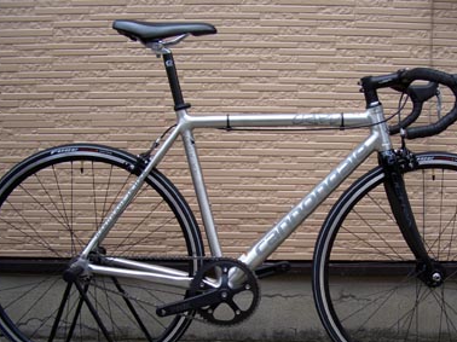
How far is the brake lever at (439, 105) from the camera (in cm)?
184.3
